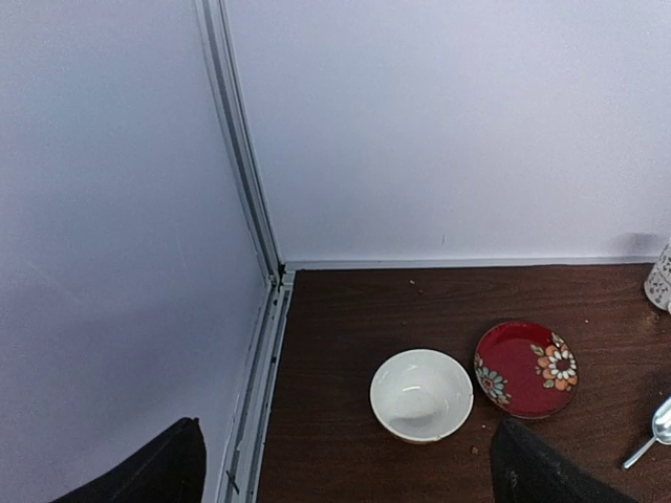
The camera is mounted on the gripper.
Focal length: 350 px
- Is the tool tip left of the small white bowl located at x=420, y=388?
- yes
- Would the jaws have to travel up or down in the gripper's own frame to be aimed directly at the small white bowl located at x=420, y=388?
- down
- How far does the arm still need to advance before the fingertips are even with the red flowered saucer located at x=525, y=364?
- around 28.2 cm
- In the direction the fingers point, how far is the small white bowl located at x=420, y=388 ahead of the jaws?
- around 25.2 cm
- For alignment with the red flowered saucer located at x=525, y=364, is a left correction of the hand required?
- no
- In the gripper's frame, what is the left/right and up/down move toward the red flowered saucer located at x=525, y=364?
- 25.2 cm right and 22.6 cm down
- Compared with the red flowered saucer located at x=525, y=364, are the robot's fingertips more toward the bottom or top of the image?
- bottom
